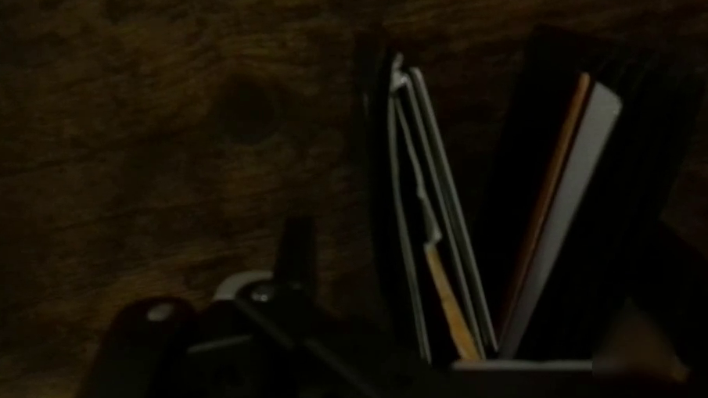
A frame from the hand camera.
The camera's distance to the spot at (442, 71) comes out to 20.5 cm.
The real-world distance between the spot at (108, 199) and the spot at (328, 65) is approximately 10.8 cm.
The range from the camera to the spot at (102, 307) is 25.5 cm.
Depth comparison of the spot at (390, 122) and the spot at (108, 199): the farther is the spot at (108, 199).
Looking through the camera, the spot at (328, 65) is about 20.9 cm away.
